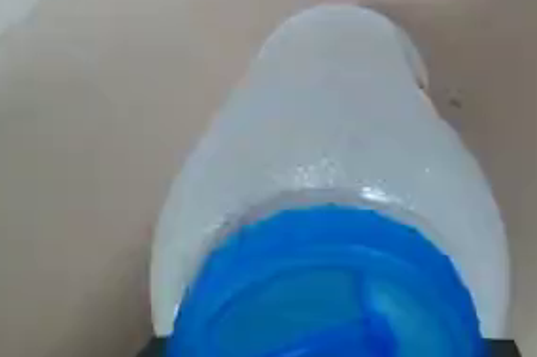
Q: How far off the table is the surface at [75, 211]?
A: Approximately 0.0 inches
